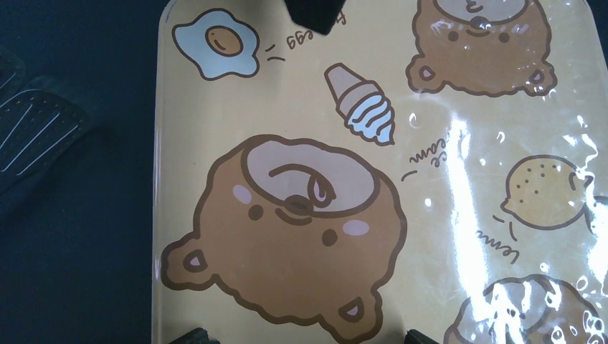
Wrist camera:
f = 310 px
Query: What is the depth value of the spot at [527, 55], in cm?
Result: Estimated at 12.5cm.
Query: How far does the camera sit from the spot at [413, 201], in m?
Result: Roughly 0.113m from the viewpoint.
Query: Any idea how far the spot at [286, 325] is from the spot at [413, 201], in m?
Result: Roughly 0.062m in a straight line.
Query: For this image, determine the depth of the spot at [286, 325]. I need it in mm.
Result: The camera is 105mm from the spot at [286, 325].
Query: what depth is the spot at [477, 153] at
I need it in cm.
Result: I'd estimate 11.7cm.
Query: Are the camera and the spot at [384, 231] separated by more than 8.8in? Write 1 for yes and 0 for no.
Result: 0
